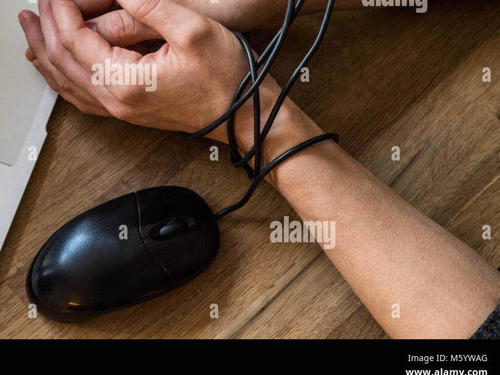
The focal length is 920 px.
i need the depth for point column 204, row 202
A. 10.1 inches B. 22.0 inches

B

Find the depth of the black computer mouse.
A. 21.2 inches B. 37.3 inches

A

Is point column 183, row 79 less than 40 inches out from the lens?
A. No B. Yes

B

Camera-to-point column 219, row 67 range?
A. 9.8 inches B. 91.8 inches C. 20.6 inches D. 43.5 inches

C

